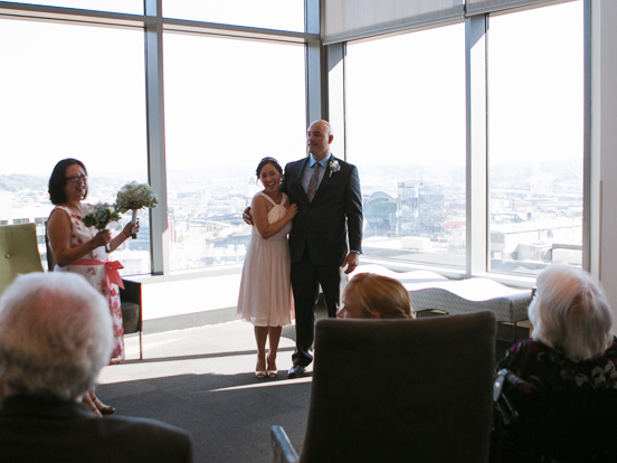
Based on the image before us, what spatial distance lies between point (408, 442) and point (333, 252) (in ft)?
10.5

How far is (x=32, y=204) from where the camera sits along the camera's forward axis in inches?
240

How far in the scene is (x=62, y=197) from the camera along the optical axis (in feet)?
13.5

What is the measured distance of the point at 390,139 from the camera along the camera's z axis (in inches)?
272

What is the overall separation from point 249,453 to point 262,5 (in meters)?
4.83

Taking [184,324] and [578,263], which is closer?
[578,263]

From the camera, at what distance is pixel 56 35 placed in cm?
615

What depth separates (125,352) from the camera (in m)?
5.78

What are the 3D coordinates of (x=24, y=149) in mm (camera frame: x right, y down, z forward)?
(-2403, -694, 5986)

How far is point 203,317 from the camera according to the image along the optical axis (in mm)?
6750

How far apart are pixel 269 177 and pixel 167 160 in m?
2.01

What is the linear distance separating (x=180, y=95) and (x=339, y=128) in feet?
5.51

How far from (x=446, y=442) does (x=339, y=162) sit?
339cm

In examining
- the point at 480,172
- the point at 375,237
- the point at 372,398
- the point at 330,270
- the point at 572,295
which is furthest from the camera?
the point at 375,237

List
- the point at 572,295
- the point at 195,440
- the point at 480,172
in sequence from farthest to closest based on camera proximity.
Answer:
1. the point at 480,172
2. the point at 195,440
3. the point at 572,295

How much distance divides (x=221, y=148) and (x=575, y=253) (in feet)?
11.2

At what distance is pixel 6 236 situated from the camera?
5.48 metres

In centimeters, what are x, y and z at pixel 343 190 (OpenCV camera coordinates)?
(25, -29, 501)

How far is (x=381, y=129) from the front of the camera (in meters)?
7.01

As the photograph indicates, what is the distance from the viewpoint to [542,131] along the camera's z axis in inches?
221

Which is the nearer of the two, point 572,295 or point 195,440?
point 572,295

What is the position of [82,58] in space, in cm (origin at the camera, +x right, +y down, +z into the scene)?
(-200, -152, 627)
